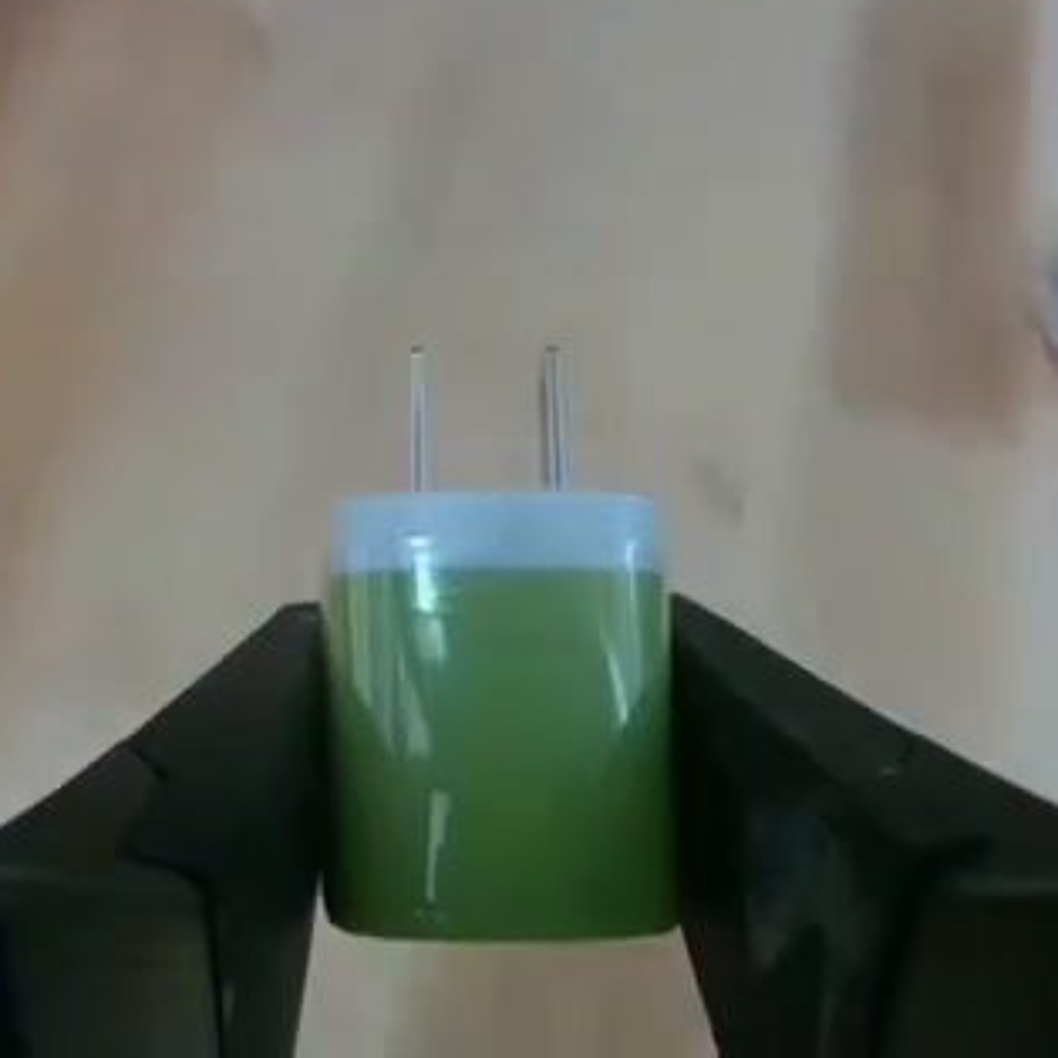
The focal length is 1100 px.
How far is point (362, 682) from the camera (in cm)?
8.5
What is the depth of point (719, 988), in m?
0.084
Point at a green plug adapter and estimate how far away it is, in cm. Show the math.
Pixel: (503, 736)
Edges: (328, 645), (668, 645)
Span in pixels = 668 - 328 = 340 px
True span ≈ 2.7 cm
Distance = focal length × true span / span in pixels = 1100 × 2.7 / 340 = 8.7 cm
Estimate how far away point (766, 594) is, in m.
0.198
